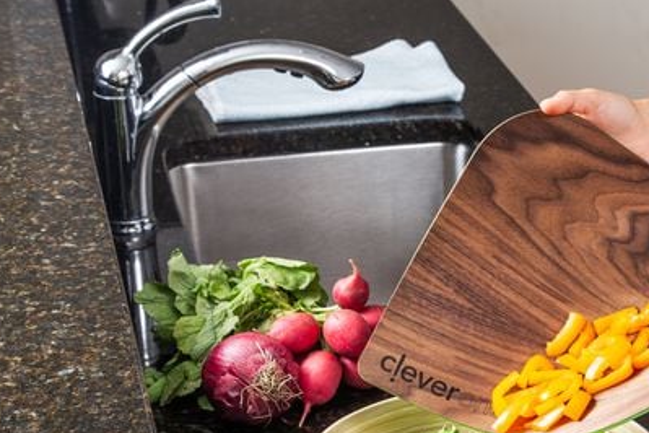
<question>distance from camera to the folded blue towel? Use feet.</question>
<answer>8.1 ft.</answer>
<question>Which lies at the greater depth: pixel (428, 332) or pixel (93, 354)?</question>
<answer>Pixel (428, 332).</answer>
<question>Which of these is closer to the viewer: pixel (365, 155) or pixel (96, 264)?</question>
<answer>Pixel (96, 264).</answer>
<question>For the log: distance between pixel (96, 264) and the folded blue towel @ (308, 98)? Use feet.</question>
<answer>3.4 ft.</answer>
<question>If you stretched a string from pixel (93, 354) straight to pixel (428, 332), how long would it be? Use feet.</question>
<answer>1.2 ft.</answer>
